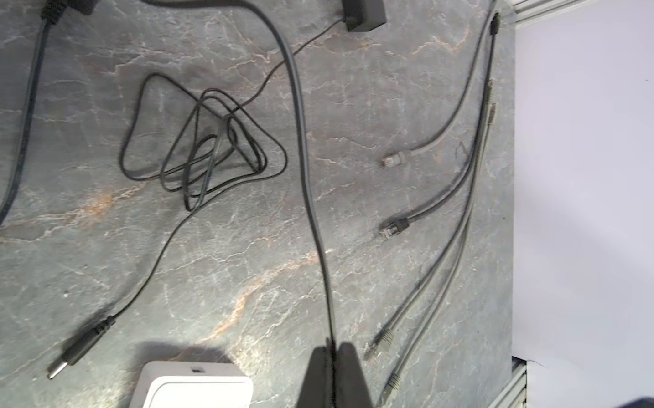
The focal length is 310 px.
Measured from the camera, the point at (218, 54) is 0.22 m away.
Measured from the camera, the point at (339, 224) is 0.30 m away.
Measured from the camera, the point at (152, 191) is 0.19 m away.
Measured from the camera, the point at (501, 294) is 0.59 m away.
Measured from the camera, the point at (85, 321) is 0.17 m away.
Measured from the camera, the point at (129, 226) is 0.19 m away.
